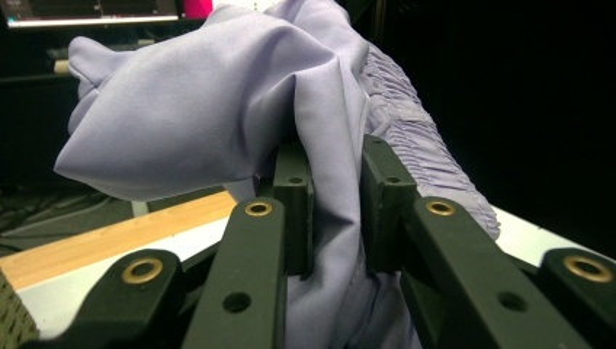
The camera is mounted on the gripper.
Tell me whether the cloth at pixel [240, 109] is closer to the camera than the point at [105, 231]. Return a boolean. True
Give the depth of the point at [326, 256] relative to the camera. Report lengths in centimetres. Close to 8.7 cm.
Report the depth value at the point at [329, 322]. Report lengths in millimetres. Estimated at 81 mm.
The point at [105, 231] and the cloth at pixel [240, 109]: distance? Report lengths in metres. Best guess: 0.435 m.
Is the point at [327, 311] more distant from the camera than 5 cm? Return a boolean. True
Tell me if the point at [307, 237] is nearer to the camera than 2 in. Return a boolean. False
